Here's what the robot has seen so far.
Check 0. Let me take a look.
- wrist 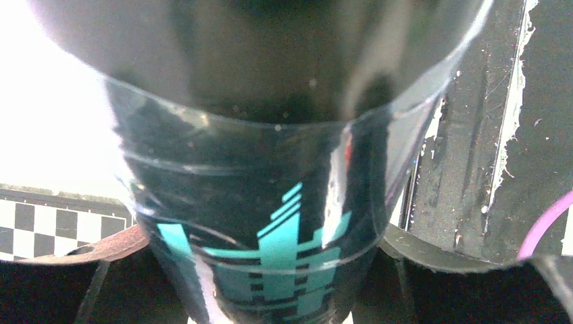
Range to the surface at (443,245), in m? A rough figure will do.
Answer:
Roughly 0.27 m
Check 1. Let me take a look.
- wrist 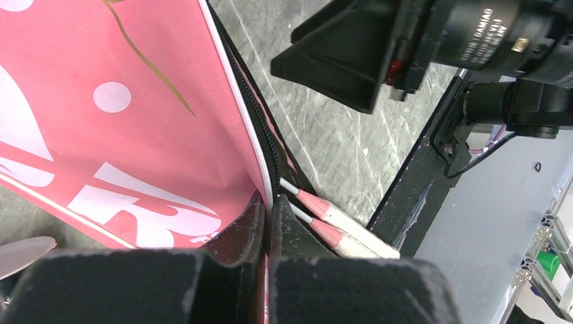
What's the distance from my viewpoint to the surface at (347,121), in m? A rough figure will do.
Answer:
Roughly 0.36 m
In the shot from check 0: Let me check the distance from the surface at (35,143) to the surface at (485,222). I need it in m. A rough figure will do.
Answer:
Roughly 0.55 m
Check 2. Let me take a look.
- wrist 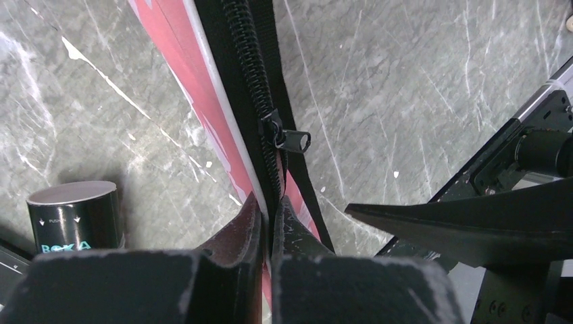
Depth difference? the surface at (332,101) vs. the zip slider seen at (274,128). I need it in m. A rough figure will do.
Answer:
Roughly 0.24 m
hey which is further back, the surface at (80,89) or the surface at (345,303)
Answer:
The surface at (80,89)
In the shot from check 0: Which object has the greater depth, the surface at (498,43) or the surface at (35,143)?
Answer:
The surface at (35,143)
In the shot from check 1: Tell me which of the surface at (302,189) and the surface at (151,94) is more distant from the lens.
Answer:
The surface at (302,189)
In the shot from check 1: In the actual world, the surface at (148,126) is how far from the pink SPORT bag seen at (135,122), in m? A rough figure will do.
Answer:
Roughly 0.01 m
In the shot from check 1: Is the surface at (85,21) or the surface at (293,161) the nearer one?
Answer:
The surface at (85,21)
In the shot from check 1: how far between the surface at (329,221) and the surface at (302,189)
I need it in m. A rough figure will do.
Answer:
Roughly 0.05 m
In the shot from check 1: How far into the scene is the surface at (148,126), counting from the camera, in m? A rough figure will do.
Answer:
Roughly 0.22 m
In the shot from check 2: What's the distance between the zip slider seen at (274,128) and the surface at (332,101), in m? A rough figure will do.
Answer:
Roughly 0.26 m
